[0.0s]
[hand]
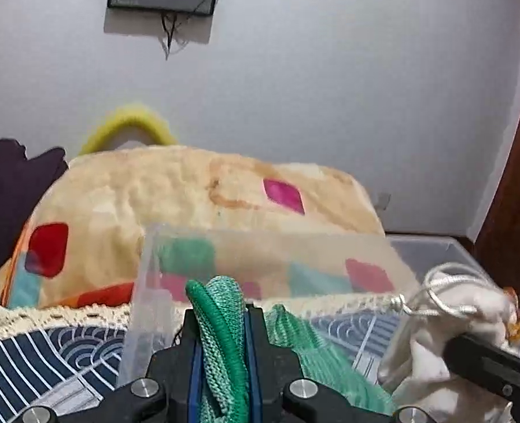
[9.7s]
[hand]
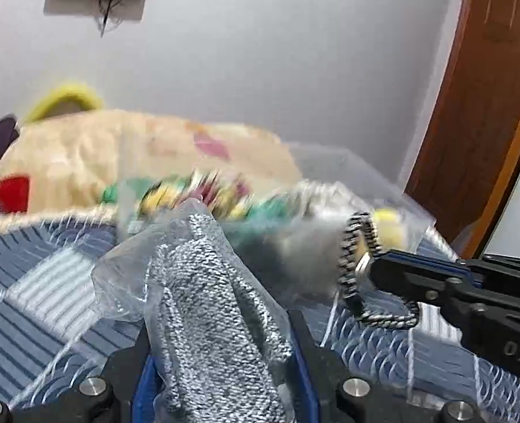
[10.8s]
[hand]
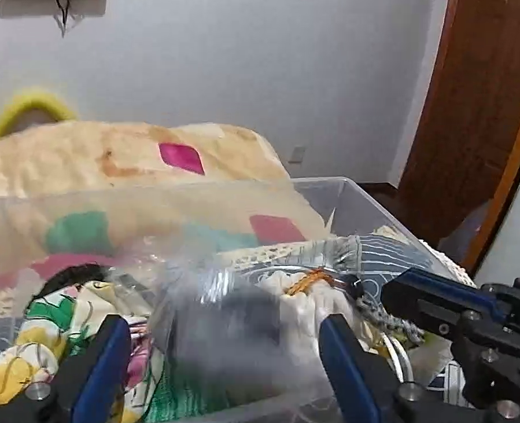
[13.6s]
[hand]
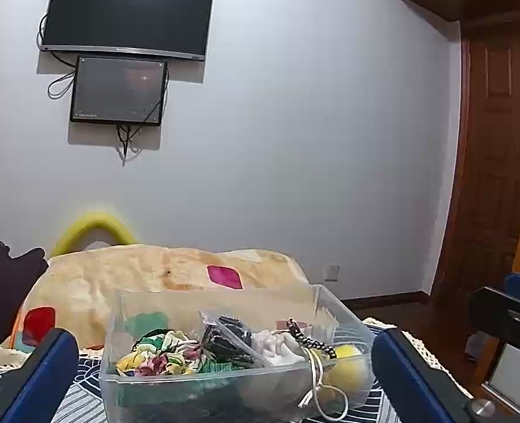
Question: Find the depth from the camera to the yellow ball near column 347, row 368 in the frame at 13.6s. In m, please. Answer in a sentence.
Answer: That's 0.290m.

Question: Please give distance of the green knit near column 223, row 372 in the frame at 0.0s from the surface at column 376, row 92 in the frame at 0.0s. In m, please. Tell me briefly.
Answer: Somewhere around 1.684m.

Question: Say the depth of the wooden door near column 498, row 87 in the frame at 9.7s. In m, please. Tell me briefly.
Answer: Around 1.699m.

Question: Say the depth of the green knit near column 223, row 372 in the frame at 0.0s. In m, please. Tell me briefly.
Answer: Estimated at 0.087m.

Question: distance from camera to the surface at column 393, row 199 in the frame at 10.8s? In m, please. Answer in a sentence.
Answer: I'd say 2.341m.

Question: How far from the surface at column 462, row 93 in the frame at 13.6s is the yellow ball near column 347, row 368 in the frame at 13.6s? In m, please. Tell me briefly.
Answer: Straight line: 2.437m.

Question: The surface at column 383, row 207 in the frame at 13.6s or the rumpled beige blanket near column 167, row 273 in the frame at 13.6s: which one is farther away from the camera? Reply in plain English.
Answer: Farther: the surface at column 383, row 207 in the frame at 13.6s

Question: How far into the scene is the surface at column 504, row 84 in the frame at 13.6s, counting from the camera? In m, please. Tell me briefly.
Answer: Around 1.751m.

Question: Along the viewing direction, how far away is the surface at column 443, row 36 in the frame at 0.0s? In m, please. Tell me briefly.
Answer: Maybe 1.490m.

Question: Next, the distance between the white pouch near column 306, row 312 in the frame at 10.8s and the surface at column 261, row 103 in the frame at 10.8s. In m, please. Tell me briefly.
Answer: ~1.594m

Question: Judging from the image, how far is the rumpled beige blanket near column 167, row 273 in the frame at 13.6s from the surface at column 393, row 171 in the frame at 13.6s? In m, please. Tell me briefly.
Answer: Approximately 1.678m.

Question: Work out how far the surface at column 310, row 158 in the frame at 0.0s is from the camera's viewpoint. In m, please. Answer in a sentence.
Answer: I'd say 1.630m.

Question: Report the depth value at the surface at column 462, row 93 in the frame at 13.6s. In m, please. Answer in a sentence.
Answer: It's roughly 2.087m from the lens.

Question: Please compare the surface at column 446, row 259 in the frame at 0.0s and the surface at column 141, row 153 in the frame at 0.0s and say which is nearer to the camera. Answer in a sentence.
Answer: Pretty sure it's the surface at column 446, row 259 in the frame at 0.0s.

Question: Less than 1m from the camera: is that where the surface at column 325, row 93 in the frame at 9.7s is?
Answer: No

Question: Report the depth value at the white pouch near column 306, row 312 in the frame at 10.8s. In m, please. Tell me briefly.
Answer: About 0.140m from the camera.

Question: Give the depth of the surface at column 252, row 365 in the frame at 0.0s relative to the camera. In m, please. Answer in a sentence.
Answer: That's 0.085m.

